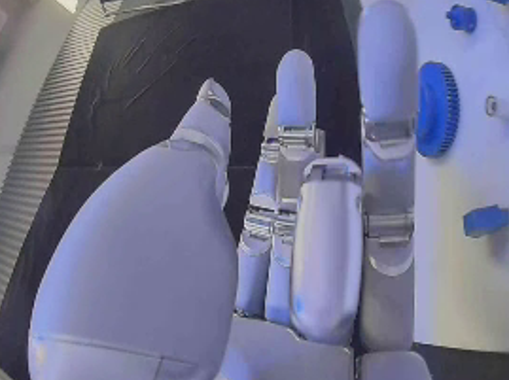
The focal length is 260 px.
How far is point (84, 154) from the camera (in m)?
1.043
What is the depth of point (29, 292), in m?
0.836
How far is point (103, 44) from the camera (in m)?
1.308
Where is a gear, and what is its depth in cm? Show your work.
Position in the image: (438, 108)
Edge pixels: (438, 63), (438, 157)
Apparent size = 157 - 63 = 94 px
True size: about 5.6 cm
Depth = focal length * true size / apparent size = 260 * 5.6 / 94 = 15.5 cm
